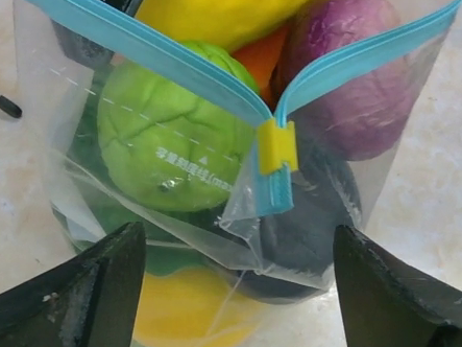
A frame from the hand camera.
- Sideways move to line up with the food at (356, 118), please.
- right: 46 mm
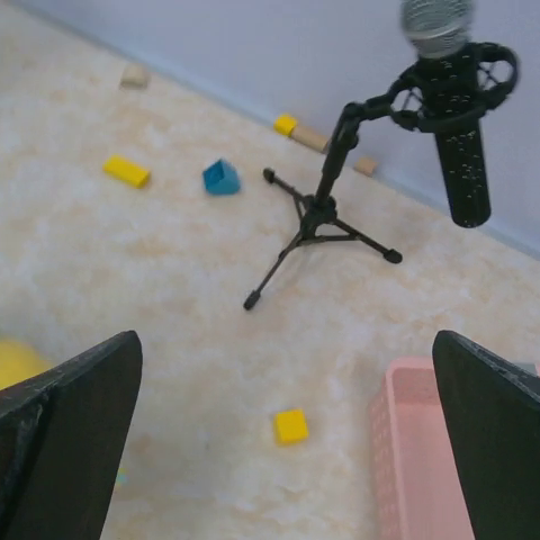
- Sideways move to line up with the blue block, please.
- left: 87 mm
